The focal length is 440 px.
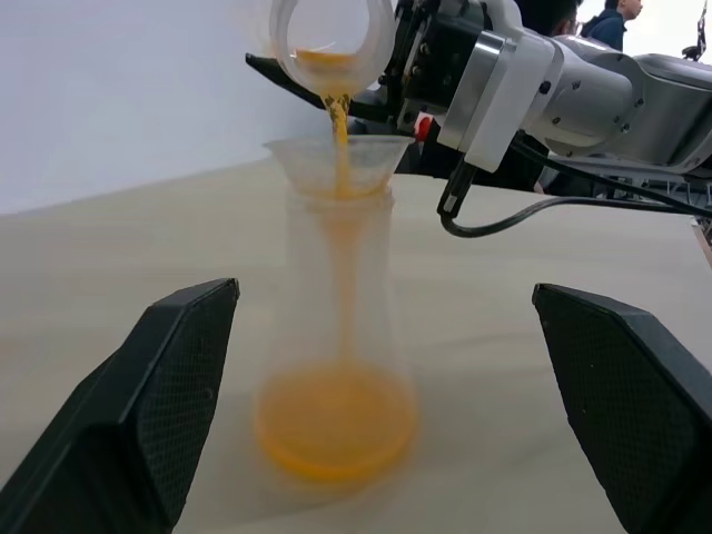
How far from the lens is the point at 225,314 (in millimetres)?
94

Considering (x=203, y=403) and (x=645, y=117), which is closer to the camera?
(x=203, y=403)

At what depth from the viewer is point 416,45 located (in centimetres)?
18.4

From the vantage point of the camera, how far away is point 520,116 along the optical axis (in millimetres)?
171

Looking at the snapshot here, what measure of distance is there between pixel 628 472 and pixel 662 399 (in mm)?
15

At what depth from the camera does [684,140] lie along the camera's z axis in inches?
8.93

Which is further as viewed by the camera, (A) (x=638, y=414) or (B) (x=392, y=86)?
(B) (x=392, y=86)

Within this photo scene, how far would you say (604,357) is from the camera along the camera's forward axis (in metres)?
0.074

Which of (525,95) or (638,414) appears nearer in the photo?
(638,414)

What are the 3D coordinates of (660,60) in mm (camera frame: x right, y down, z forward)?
(157, -108, 223)

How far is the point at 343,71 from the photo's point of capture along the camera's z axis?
0.184 metres

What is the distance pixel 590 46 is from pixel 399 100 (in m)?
0.100

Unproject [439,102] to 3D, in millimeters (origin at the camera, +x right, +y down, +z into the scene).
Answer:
(37, -73, 191)

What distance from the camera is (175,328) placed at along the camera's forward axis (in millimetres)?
69

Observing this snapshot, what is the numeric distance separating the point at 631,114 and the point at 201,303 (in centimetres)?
23.5

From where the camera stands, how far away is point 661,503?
62 millimetres

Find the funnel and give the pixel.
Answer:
(337, 166)

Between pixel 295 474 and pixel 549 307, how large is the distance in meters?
0.155
